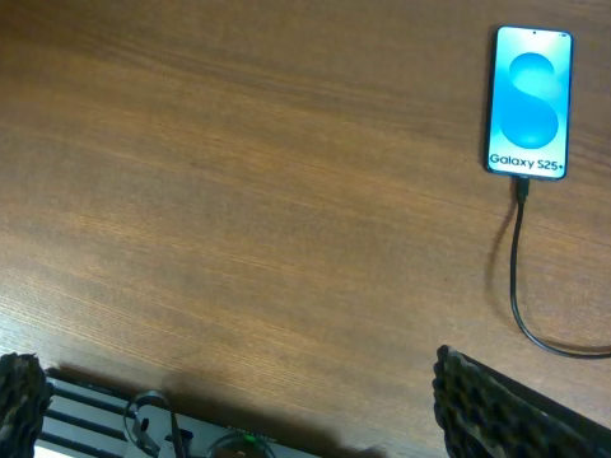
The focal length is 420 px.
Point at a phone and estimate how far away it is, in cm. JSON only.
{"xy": [530, 99], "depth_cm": 40.9}
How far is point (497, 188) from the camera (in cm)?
40.5
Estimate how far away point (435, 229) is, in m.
0.40
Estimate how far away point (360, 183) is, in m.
0.41
